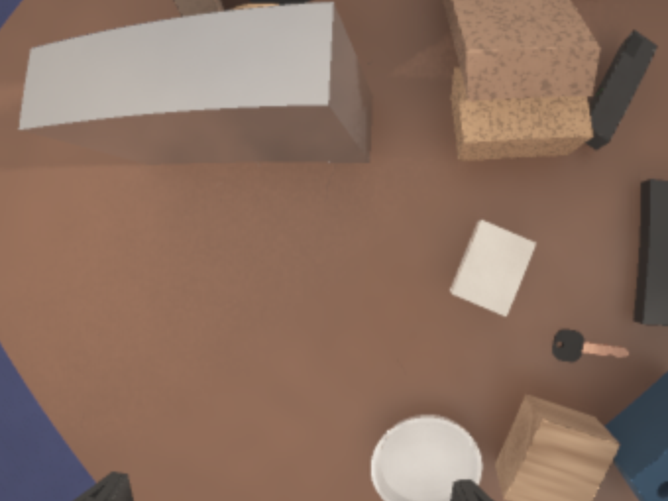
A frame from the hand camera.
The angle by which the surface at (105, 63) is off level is 0°.
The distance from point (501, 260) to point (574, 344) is 3 inches.
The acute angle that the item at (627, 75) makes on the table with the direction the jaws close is 57°.
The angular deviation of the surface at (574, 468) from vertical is 90°.
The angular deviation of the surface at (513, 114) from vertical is 90°.
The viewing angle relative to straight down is 11°.
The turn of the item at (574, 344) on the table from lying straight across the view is 8°.
